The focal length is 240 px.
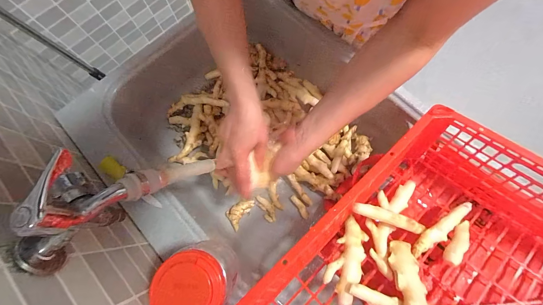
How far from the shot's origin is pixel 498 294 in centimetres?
34.8

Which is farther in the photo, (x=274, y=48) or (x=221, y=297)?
(x=274, y=48)

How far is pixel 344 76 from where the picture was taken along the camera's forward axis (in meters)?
0.368

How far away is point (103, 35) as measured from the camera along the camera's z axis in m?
0.818

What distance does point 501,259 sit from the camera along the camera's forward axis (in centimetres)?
37.1

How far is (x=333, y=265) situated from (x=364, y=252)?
0.053 meters

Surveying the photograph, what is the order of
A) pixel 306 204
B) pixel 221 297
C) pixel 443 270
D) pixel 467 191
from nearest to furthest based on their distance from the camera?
pixel 221 297
pixel 443 270
pixel 467 191
pixel 306 204

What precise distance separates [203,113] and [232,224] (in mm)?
290

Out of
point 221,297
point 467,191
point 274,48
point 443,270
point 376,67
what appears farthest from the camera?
point 274,48

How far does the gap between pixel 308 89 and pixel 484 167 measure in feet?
1.329

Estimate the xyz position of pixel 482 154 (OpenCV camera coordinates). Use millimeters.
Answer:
(309, 2, 355)

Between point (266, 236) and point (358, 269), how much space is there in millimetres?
243

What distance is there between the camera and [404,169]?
1.503ft

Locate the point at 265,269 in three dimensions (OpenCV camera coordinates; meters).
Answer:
(-0.013, 0.250, 0.516)

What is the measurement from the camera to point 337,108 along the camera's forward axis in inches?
14.52

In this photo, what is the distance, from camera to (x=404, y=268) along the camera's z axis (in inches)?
13.86

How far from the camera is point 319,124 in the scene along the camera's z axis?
0.385m

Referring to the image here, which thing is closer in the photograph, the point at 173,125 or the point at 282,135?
the point at 282,135

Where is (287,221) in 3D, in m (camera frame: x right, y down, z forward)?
(0.037, 0.164, 0.578)

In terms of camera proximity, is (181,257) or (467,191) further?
(467,191)

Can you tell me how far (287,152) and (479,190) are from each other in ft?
1.059

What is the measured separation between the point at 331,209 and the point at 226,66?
253 mm

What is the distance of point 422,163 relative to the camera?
0.451m
